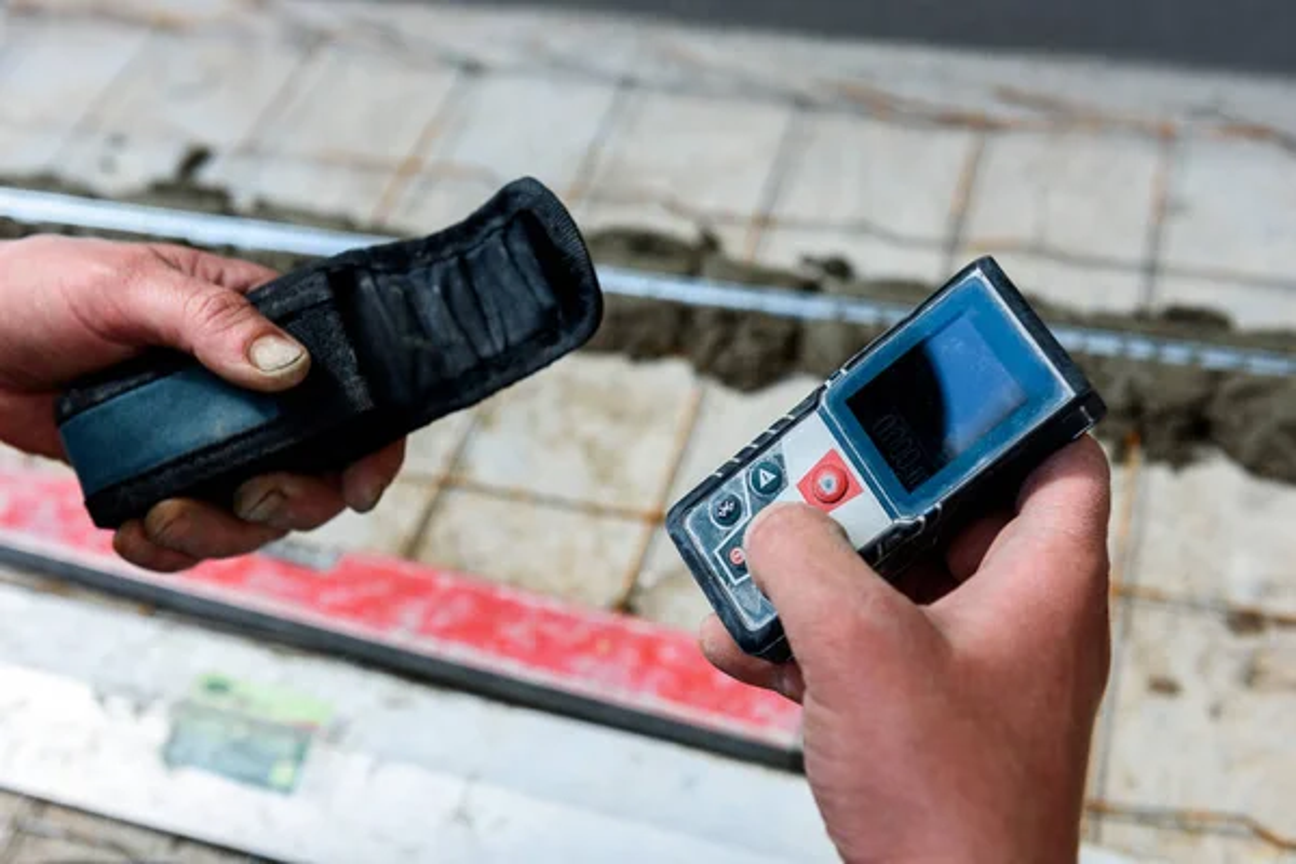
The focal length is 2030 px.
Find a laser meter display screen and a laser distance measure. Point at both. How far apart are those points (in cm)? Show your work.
Laser meter display screen: pixel (936, 400), depth: about 50.1 cm
Laser distance measure: pixel (895, 443), depth: about 50.6 cm
Gap in the image plane: about 1.4 cm
Depth gap = 50.6 - 50.1 = 0.5 cm
Straight-line distance = sqrt(gap in the image plane^2 + depth gap^2) = sqrt(1.4^2 + 0.5^2) = 1.5 cm
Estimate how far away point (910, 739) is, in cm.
44.6
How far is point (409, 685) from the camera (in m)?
0.725
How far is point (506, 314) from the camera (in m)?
0.580
